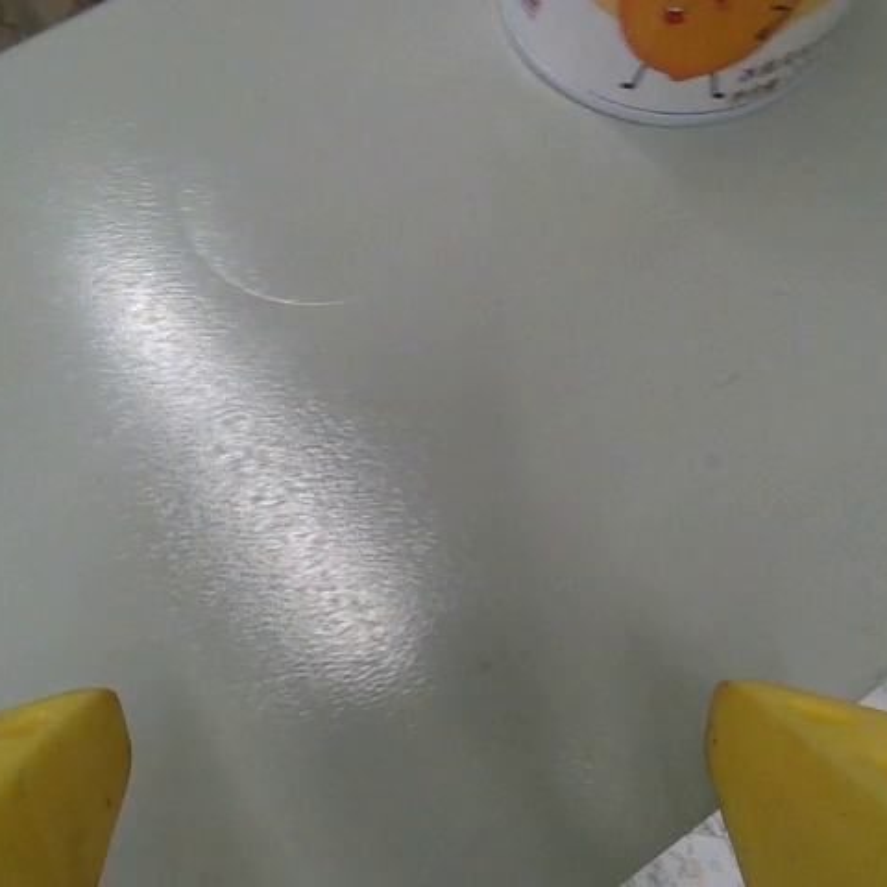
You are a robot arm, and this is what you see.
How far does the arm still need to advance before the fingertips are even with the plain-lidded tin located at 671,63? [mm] Looks like 86 millimeters.
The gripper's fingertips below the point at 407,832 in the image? No.
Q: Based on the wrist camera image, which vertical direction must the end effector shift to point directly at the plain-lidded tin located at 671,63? Direction: up.
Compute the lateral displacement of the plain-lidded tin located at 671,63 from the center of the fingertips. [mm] 50 millimeters right, more or less.
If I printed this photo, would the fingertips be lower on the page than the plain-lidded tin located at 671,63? Yes.
